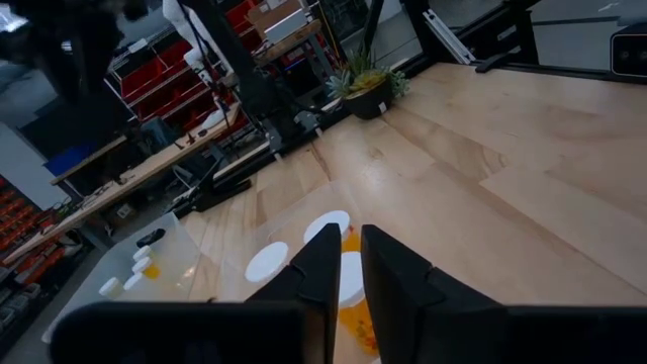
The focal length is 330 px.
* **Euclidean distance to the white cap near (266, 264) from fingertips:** 19.5 centimeters
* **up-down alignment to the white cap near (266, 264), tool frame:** down 10.8 centimeters
